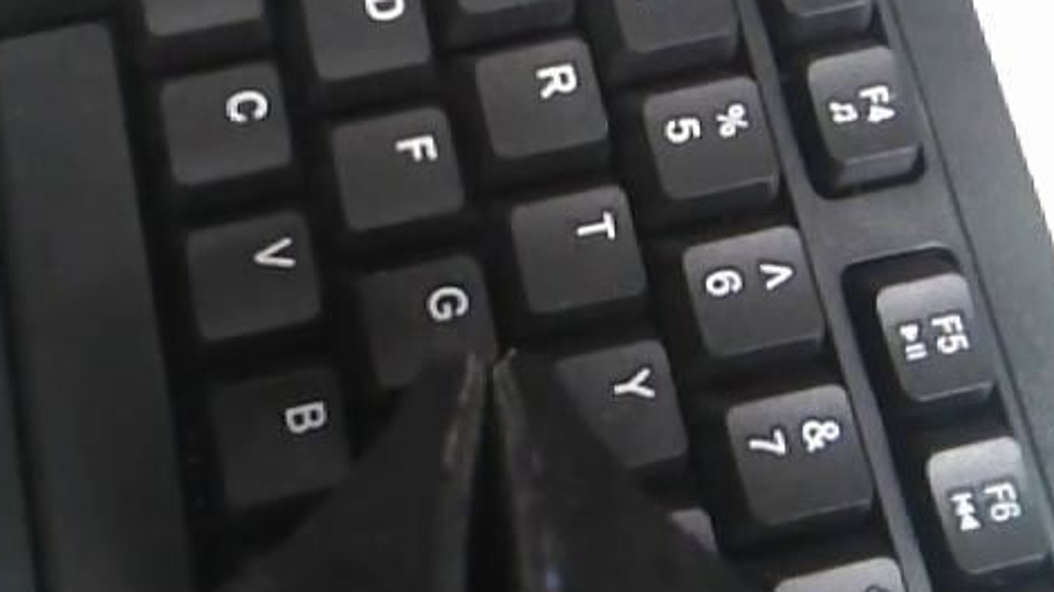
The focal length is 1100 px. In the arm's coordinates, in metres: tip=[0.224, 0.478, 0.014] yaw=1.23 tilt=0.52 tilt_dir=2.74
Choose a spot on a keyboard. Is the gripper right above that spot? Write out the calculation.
Keyboard: pixel (299, 39)
Spot straight below the gripper: (486, 490)
Offset right in the image: about -0.024 m
Offset up in the image: about 0.052 m
Image right, in the arm's axes = (cos(yaw), sin(yaw)) = (cos(1.23), sin(1.23)) = (0.334, 0.942)
Image up, in the arm's axes = (-sin(yaw), cos(yaw)) = (-0.942, 0.334)
Move = offset right * image right + offset up * image up = -0.024 * (0.334, 0.942) + 0.052 * (-0.942, 0.334) = (-0.057, -0.005) m
Target = tip + move = (0.224, 0.478) + (-0.057, -0.005) = (0.167, 0.473) m
Distance to move = sqrt((-0.057)^2 + (-0.005)^2) = 0.057 m
Lined up (within 0.02 m)? 0.057 >= 0.02, so no
